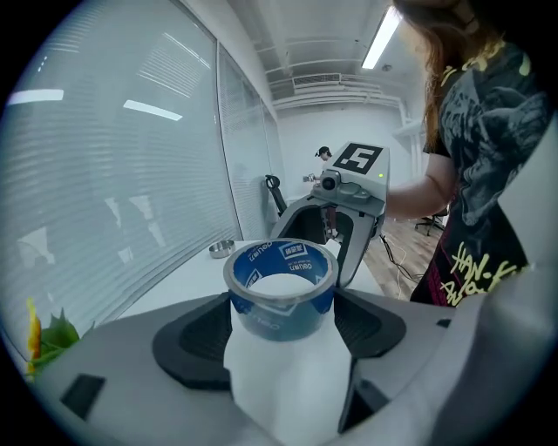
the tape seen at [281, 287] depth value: 29 cm
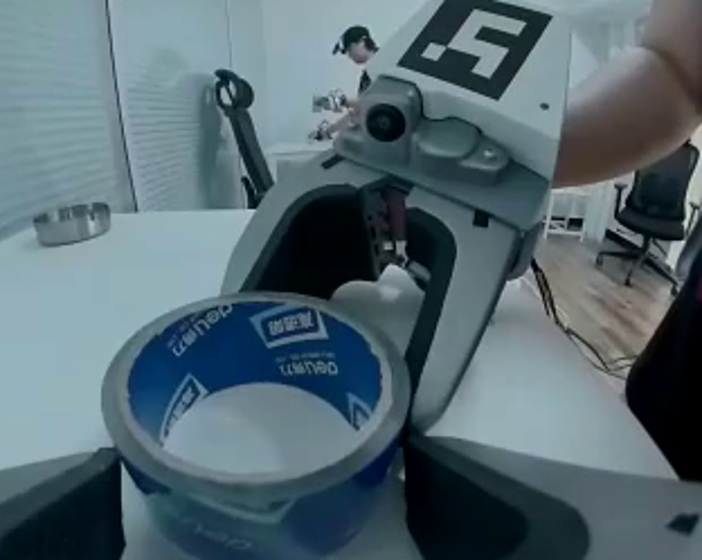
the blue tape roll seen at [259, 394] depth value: 14 cm
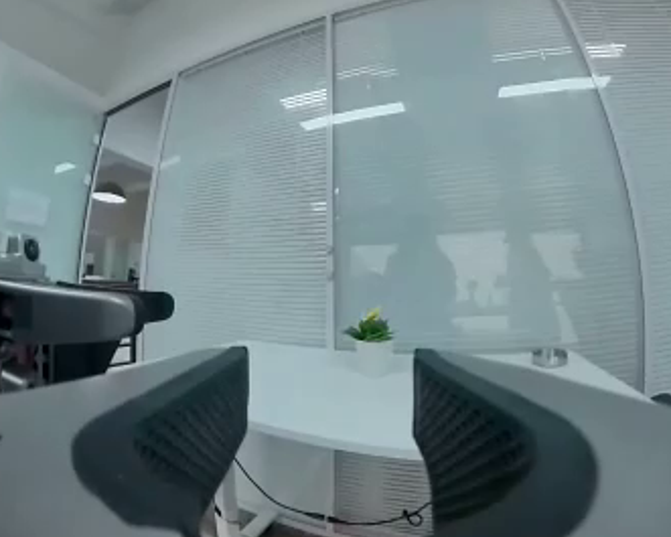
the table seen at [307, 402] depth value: 65 cm
